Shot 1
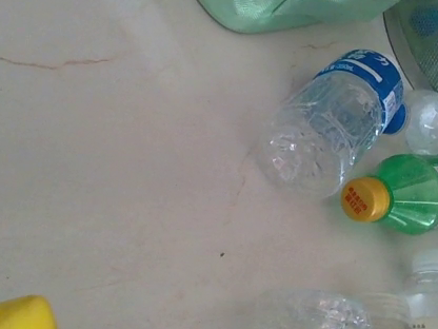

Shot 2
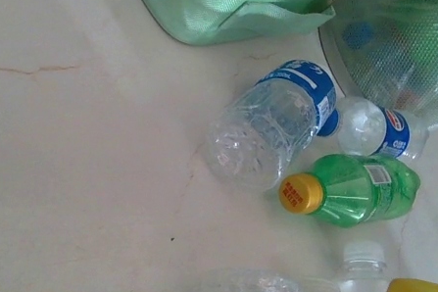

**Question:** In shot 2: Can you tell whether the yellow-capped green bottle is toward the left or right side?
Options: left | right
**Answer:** right

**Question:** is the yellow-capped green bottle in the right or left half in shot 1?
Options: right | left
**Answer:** right

